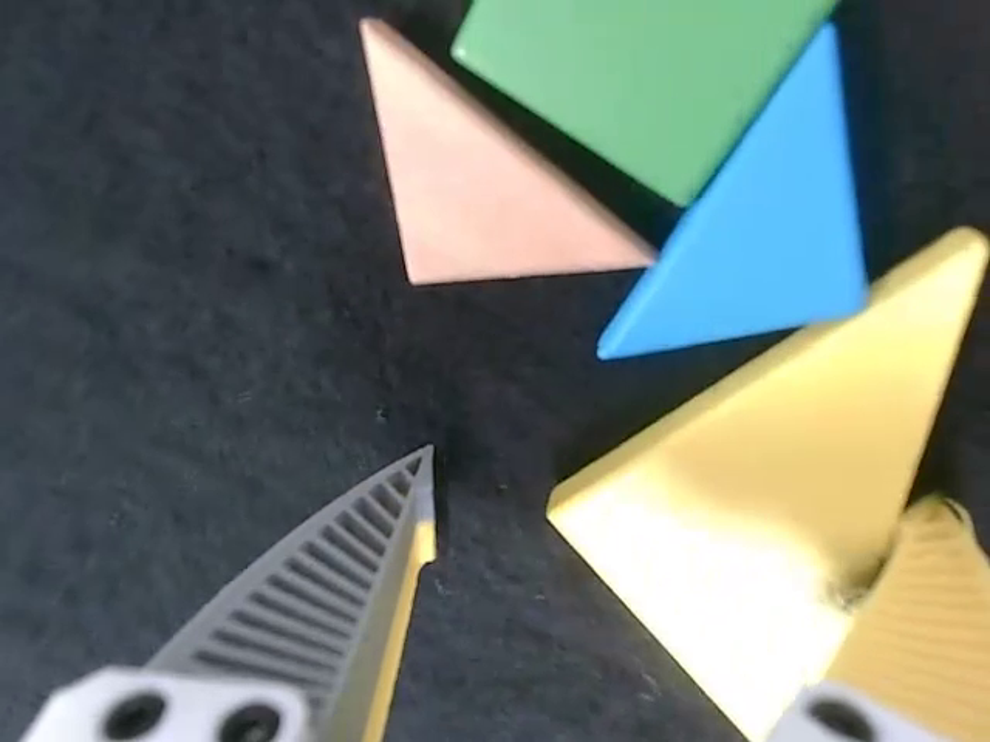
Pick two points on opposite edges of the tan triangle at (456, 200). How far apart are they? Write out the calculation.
True span ≈ 2.5 cm
Edges: (405, 262), (514, 133)
Span in pixels = √((514 − 405)² + (262 − 133)²) = 169 px
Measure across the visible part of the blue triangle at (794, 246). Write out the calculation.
True span ≈ 2.6 cm
Edges: (708, 184), (865, 298)
Span in pixels = √((865 − 708)² + (298 − 184)²) = 194 px
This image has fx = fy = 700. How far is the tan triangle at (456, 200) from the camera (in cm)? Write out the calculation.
Depth = focal length × true span / span in pixels = 700 × 2.5 / 169 = 10.4 cm
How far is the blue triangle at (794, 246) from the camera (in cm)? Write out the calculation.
Depth = focal length × true span / span in pixels = 700 × 2.6 / 194 = 9.4 cm
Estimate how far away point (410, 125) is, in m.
0.10
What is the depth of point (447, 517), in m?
0.13
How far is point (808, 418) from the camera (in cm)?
10.4
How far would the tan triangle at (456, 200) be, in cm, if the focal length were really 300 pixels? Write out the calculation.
Depth = focal length × true span / span in pixels = 300 × 2.5 / 169 = 4.4 cm
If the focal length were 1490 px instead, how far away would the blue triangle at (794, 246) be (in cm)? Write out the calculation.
Depth = focal length × true span / span in pixels = 1490 × 2.6 / 194 = 20.0 cm
